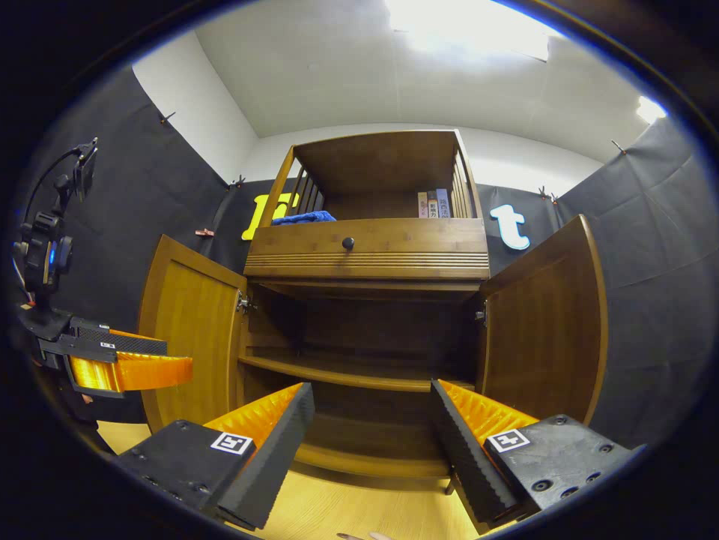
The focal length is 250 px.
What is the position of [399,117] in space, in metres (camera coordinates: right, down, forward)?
(0.379, -1.731, 1.914)

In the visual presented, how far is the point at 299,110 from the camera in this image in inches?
72.29

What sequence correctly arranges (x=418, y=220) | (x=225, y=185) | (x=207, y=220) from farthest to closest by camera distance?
(x=225, y=185) > (x=207, y=220) > (x=418, y=220)

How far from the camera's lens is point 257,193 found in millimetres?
1207

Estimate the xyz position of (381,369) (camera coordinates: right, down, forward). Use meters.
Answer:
(0.062, 0.326, 0.638)

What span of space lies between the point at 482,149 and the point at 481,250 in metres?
1.923

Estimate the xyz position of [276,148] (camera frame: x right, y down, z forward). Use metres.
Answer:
(-0.848, -1.399, 2.035)

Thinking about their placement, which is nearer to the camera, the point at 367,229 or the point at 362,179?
the point at 367,229

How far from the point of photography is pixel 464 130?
1.837 meters

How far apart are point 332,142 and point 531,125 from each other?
230.6 cm

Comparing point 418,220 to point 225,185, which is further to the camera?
point 225,185

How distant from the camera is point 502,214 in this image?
1054mm

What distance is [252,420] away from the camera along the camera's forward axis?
0.085 meters

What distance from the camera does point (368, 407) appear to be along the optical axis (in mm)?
725

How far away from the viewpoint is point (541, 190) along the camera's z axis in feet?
3.562

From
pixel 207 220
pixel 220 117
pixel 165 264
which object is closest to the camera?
pixel 165 264

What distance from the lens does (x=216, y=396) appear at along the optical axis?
40.1 centimetres

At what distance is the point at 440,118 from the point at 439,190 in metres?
1.822

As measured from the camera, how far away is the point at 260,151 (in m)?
2.078

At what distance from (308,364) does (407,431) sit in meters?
0.466

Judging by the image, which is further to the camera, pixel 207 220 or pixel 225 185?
pixel 225 185

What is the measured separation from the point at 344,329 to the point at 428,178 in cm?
73.4

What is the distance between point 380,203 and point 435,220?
54.9cm
